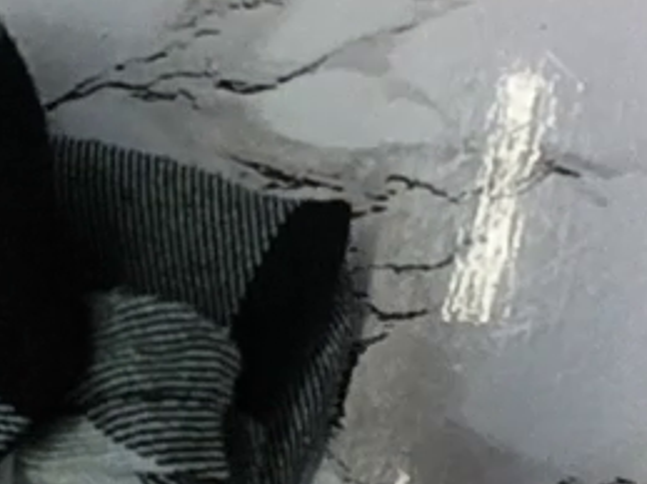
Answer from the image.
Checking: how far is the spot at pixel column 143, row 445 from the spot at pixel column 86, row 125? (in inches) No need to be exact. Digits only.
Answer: 3
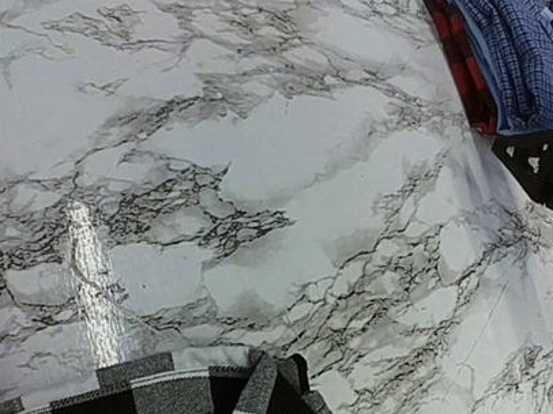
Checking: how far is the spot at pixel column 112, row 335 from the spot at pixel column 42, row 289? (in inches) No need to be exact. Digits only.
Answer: 2
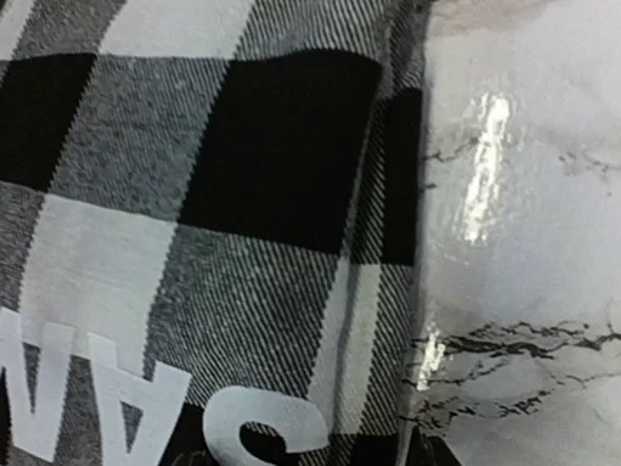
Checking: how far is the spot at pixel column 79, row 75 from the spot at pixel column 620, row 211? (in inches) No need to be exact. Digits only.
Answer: 5
